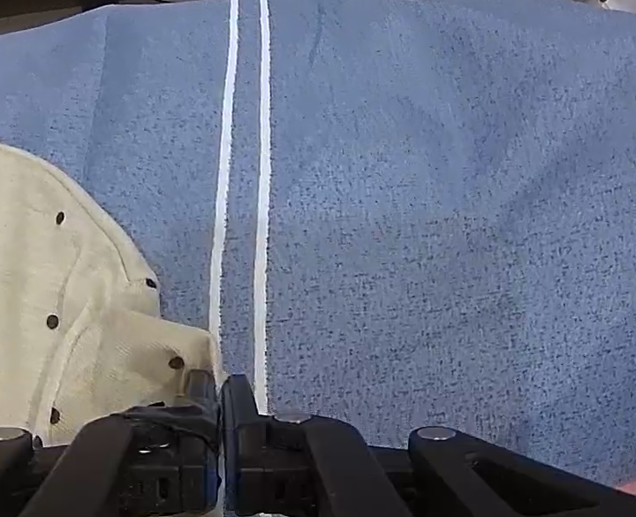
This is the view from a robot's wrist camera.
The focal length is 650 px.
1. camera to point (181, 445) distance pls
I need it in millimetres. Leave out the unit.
100
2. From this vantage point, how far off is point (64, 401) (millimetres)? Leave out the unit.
171
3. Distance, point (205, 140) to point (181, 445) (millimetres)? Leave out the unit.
142
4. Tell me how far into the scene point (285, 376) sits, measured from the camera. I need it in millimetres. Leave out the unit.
189
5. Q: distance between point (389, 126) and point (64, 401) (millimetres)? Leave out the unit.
138
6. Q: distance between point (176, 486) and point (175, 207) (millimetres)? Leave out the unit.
126
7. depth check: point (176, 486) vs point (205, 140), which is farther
point (205, 140)
